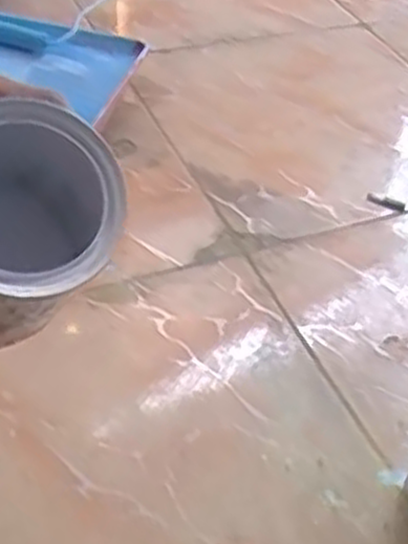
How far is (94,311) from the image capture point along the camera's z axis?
76.9 centimetres

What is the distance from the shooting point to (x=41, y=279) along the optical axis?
41.1cm

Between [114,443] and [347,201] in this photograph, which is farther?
[347,201]

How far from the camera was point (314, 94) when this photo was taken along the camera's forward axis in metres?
1.076

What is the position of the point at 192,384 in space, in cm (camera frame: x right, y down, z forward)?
(-0.9, 9.4, 72.0)

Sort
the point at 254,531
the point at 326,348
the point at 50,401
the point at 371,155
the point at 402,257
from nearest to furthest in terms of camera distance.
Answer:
the point at 254,531, the point at 50,401, the point at 326,348, the point at 402,257, the point at 371,155

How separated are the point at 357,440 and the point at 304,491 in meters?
0.069

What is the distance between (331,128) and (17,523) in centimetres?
61.5

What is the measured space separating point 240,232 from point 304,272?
0.082 meters

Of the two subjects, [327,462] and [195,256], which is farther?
[195,256]

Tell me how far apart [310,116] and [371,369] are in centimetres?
39.8

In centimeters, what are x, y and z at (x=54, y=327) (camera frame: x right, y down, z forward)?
(-13.3, 4.8, 74.9)

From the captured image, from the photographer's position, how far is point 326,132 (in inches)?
40.07

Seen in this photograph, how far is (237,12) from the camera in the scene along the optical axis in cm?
124.8

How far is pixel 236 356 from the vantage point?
74.9 cm

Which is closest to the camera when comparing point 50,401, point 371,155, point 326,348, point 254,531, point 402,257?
point 254,531

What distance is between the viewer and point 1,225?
1.860 ft

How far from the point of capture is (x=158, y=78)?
3.550ft

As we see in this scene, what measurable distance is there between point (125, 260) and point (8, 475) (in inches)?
10.02

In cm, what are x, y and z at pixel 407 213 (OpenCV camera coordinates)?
(22.6, -6.5, 91.4)

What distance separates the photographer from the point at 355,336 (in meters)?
0.779

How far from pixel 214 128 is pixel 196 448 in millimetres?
434
